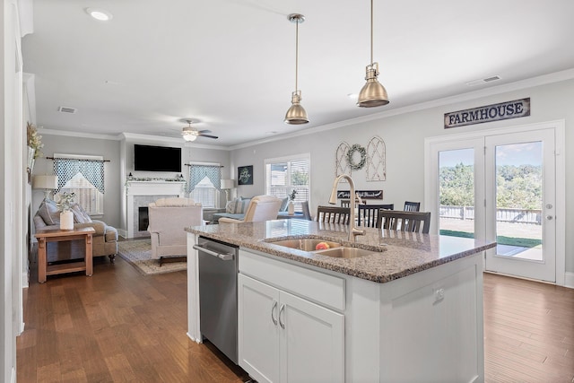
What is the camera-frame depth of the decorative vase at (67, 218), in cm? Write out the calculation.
Opposite edges: (66, 209), (66, 230)
Real size across the view ~ 28.4 cm
Apparent size = 230 - 209 = 21 px
Focal length ~ 330 px
Depth = focal length * real size / apparent size = 330 * 28.4 / 21 = 446.3 cm
